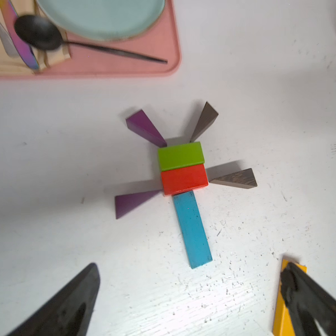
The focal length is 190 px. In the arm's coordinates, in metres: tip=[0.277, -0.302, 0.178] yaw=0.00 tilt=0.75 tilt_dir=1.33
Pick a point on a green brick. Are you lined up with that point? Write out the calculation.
Green brick: pixel (180, 155)
Spot straight below the gripper: (163, 237)
Gap right in the image ≈ 0.018 m
Gap up in the image ≈ 0.100 m
Image right, in the arm's axes = (cos(yaw), sin(yaw)) = (cos(0.00), sin(0.00)) = (1.000, 0.000)
Image up, in the arm's axes = (-sin(yaw), cos(yaw)) = (0.000, 1.000)
Move = gap right * image right + gap up * image up = 0.018 * (1.000, 0.000) + 0.100 * (0.000, 1.000) = (0.018, 0.100) m
Goal = tip + move = (0.277, -0.302) + (0.018, 0.100) = (0.295, -0.202) m
Distance to move = sqrt(0.018^2 + 0.100^2) = 0.102 m
Lined up (within 0.02 m)? 0.102 >= 0.02, so no
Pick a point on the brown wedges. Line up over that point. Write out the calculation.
Brown wedges: pixel (235, 178)
Spot straight below the gripper: (163, 237)
Gap right in the image ≈ 0.094 m
Gap up in the image ≈ 0.073 m
Image right, in the arm's axes = (cos(yaw), sin(yaw)) = (cos(0.00), sin(0.00)) = (1.000, 0.000)
Image up, in the arm's axes = (-sin(yaw), cos(yaw)) = (0.000, 1.000)
Move = gap right * image right + gap up * image up = 0.094 * (1.000, 0.000) + 0.073 * (0.000, 1.000) = (0.094, 0.073) m
Goal = tip + move = (0.277, -0.302) + (0.094, 0.073) = (0.371, -0.229) m
Distance to move = sqrt(0.094^2 + 0.073^2) = 0.119 m
Lined up already (within 0.02 m)? 0.119 >= 0.02, so no
